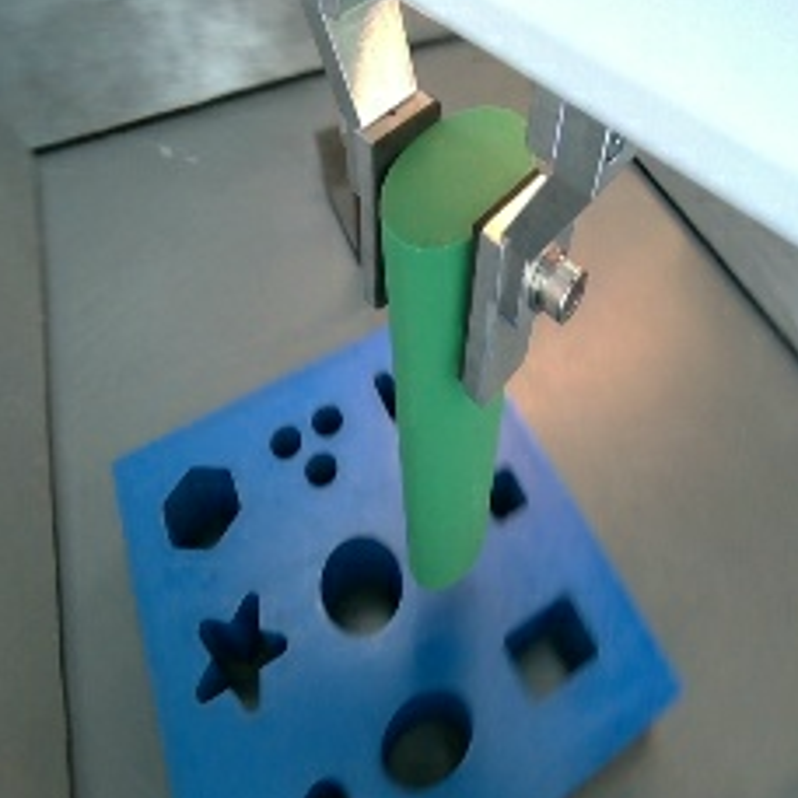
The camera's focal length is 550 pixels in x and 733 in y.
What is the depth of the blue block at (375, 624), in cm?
26.5
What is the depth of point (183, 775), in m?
0.24
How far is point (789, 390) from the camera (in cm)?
41.0
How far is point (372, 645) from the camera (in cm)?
27.2
